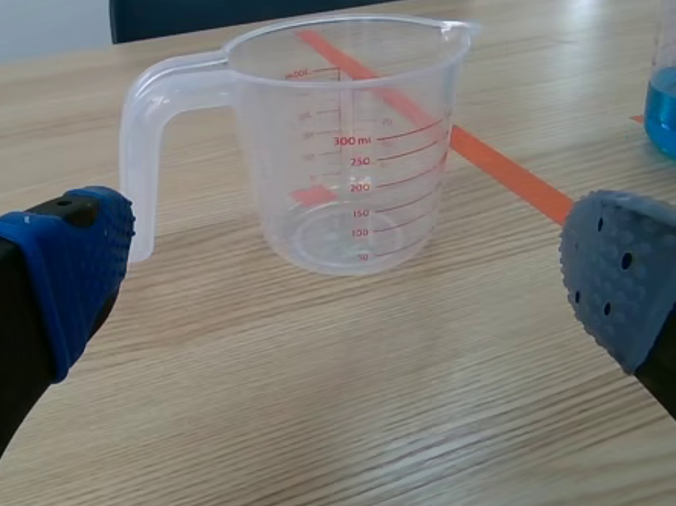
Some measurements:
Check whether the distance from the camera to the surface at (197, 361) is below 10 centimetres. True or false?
False
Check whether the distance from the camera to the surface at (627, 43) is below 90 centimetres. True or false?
True
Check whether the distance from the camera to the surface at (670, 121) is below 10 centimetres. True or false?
False
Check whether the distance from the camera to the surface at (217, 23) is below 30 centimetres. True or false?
False
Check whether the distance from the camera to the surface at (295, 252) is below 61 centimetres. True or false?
True
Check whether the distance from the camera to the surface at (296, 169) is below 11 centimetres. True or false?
False
